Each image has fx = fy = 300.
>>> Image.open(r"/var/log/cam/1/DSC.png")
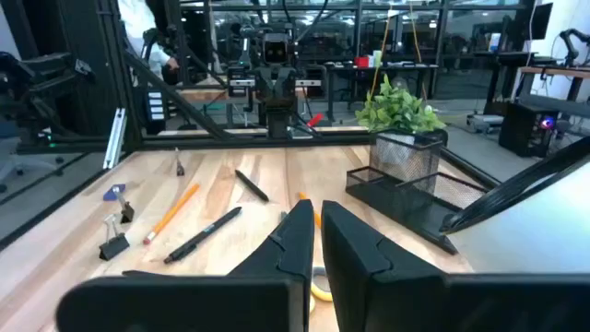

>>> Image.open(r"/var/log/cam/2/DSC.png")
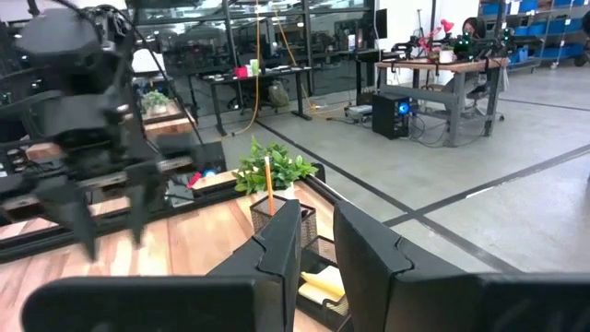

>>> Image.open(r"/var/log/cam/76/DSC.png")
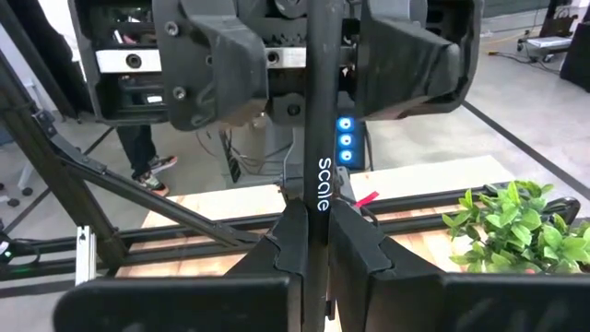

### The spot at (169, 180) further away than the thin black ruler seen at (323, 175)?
yes

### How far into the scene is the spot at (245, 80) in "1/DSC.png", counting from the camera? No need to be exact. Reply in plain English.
Depth: 2 feet.

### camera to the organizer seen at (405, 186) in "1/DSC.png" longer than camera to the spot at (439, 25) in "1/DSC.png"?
no

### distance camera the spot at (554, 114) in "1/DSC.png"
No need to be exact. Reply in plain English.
9 feet.

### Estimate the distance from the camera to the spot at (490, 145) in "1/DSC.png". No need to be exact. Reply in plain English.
11 feet, roughly.

